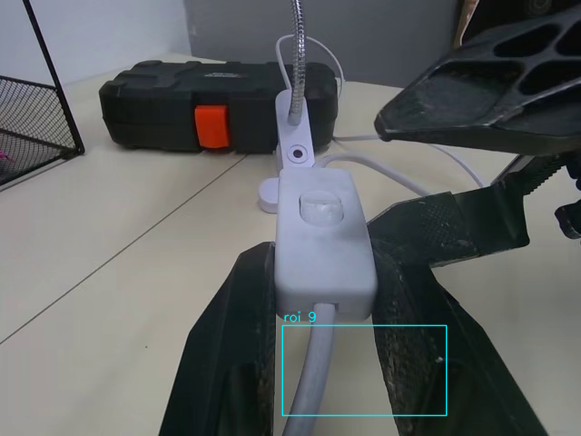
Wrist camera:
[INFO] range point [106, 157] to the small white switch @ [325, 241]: 35 cm.
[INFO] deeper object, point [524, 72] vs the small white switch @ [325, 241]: The small white switch @ [325, 241].
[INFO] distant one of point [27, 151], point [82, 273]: Point [27, 151].
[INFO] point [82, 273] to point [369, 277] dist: 22 cm.
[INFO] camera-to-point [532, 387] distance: 17 cm.
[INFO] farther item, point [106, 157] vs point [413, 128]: Point [106, 157].
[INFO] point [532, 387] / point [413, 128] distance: 17 cm.
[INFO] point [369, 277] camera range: 8 cm.
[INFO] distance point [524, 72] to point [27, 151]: 45 cm.
